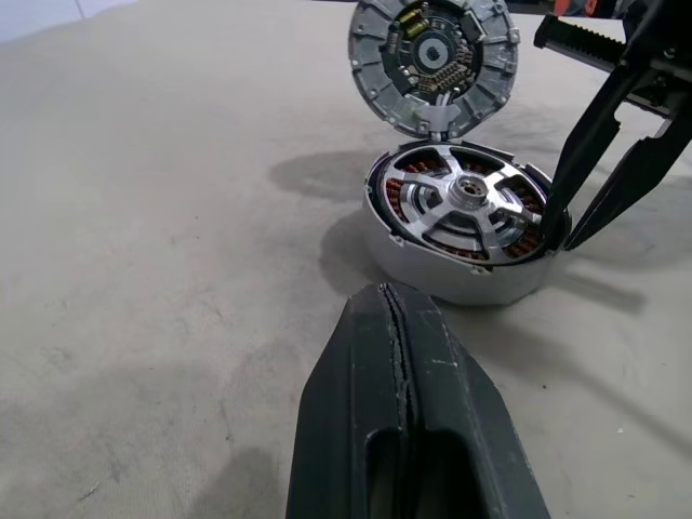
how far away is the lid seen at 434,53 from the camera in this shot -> ~210mm
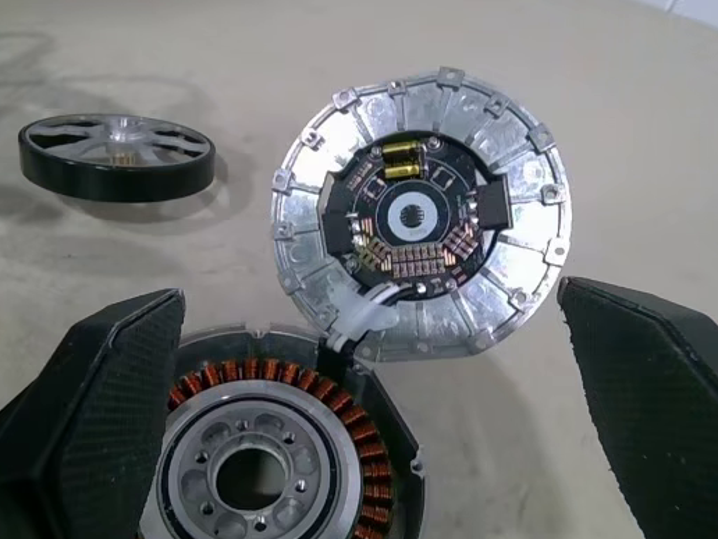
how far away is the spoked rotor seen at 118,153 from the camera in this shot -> ~237mm
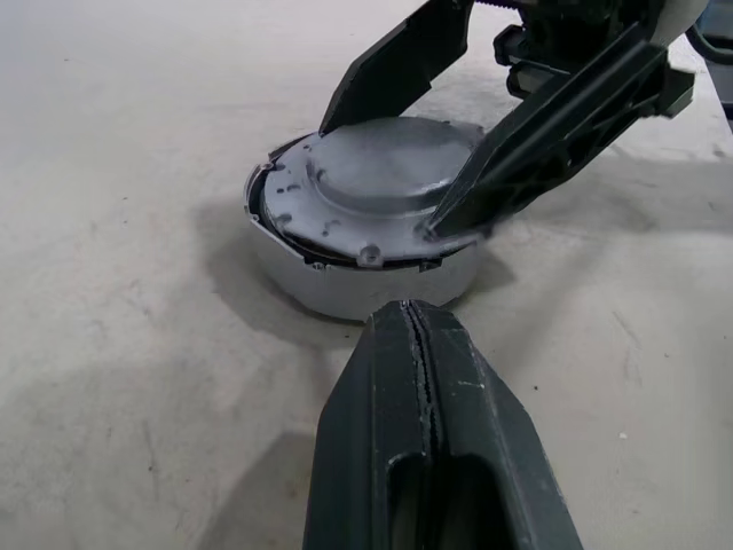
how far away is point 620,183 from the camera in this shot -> ~224mm
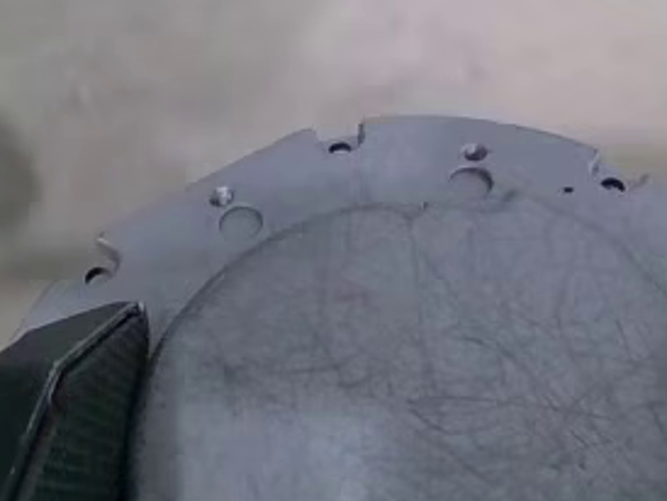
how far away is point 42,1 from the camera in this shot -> ~202mm
